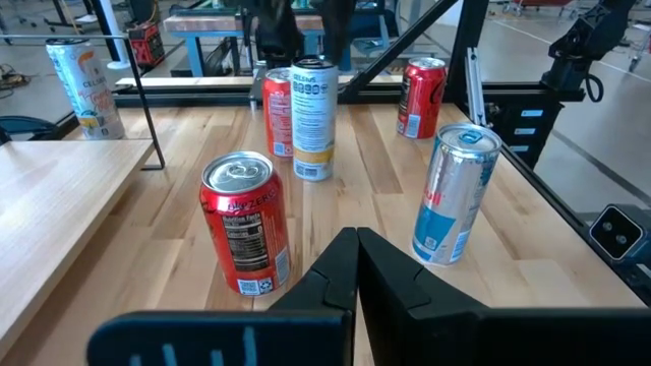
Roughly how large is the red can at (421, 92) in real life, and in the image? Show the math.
Actual size ≈ 12.6 cm
Edge pixels: (415, 137), (427, 56)
Apparent size = sqrt((427 - 415)^2 + (137 - 56)^2) = 82 px
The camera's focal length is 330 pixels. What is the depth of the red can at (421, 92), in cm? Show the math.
Depth = focal length * actual size / apparent size = 330 * 12.6 / 82 = 50.7 cm
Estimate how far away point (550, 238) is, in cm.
37.2
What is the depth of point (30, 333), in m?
0.28
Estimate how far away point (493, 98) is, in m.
0.68
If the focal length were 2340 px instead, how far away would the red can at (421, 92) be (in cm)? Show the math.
Depth = focal length * actual size / apparent size = 2340 * 12.6 / 82 = 359.6 cm
